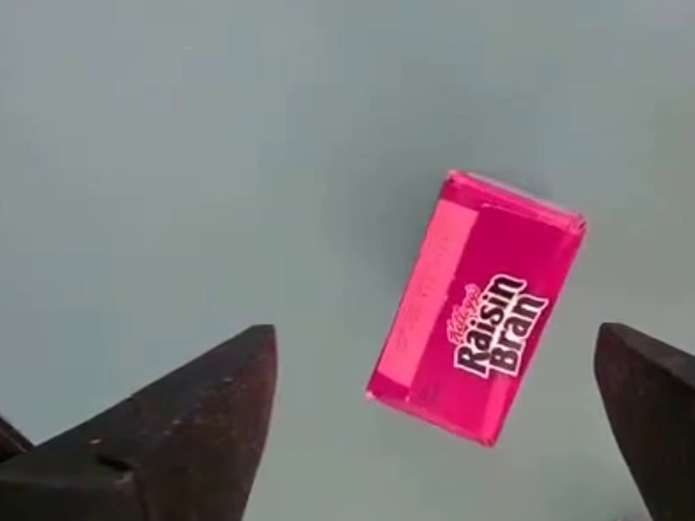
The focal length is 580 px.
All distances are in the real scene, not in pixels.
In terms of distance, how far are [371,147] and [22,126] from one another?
0.197 m

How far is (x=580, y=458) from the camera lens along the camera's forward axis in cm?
27.7

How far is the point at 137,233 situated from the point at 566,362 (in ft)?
0.766

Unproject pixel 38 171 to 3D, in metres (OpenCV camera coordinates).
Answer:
(-0.170, -0.050, 0.332)

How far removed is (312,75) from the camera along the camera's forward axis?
28.3cm

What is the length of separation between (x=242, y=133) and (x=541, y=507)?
24.4 centimetres

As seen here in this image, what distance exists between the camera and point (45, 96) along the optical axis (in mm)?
323

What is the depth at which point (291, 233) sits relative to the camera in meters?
0.298

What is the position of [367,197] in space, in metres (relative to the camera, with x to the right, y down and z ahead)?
(0.011, -0.031, 0.285)

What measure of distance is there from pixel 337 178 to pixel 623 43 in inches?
5.71

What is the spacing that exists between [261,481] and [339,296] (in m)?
0.117

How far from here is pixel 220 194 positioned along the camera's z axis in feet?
1.001

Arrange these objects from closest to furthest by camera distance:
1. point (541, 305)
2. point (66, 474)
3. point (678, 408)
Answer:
point (66, 474)
point (678, 408)
point (541, 305)

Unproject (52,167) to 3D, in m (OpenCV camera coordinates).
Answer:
(-0.161, -0.051, 0.329)

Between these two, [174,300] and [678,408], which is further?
[174,300]

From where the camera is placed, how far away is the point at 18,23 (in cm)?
32.1

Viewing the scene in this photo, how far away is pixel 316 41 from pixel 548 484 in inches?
9.77

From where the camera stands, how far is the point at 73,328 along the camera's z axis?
13.46 inches

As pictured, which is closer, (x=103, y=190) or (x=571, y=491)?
(x=571, y=491)

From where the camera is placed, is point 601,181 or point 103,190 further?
point 103,190

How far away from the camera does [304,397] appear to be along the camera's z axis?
31.1 cm

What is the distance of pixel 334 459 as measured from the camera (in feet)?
1.025

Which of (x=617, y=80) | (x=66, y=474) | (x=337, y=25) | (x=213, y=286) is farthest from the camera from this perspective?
(x=213, y=286)
